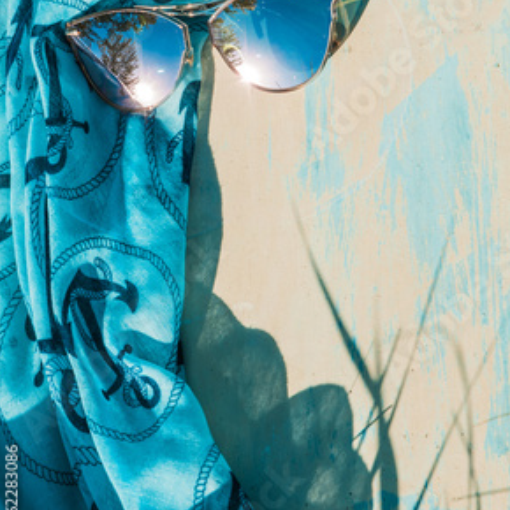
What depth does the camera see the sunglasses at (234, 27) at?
Maybe 62.9 centimetres.

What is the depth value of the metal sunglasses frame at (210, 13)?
The depth is 63.4 centimetres.

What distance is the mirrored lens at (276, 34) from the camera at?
Estimated at 62.8 centimetres.

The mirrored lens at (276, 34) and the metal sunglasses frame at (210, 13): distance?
Just about 3.8 centimetres.

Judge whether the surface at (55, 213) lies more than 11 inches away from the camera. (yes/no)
Yes.

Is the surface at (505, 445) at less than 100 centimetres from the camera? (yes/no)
Yes.

